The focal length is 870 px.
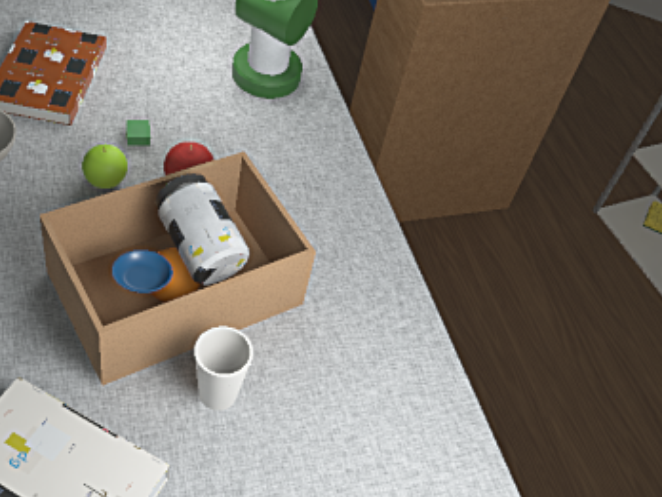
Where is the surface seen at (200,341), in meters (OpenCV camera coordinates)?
(-0.158, 0.113, 1.052)

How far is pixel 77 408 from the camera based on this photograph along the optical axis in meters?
1.076

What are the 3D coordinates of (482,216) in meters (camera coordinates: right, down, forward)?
(0.459, -0.099, 2.676)

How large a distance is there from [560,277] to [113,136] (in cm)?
159.2

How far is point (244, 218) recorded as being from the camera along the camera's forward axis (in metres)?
1.296

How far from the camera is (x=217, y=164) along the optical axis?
1.213 meters

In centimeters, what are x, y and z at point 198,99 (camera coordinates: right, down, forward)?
(-22.4, -25.2, 146.2)

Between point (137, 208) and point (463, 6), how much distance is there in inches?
43.64

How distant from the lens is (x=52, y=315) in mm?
1152

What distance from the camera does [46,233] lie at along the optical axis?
3.607 feet

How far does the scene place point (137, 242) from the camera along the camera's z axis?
1.246 m

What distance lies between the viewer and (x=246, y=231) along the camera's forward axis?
51.02 inches

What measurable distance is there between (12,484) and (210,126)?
67.2 cm

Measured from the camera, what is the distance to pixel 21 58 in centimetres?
141.9

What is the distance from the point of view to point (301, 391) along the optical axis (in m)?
1.147
